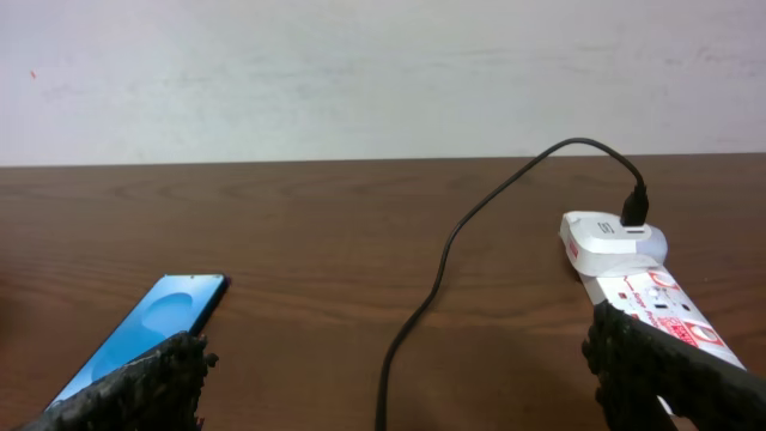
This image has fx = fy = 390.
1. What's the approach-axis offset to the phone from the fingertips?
About 205 millimetres.
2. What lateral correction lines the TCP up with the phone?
Left by 185 millimetres.
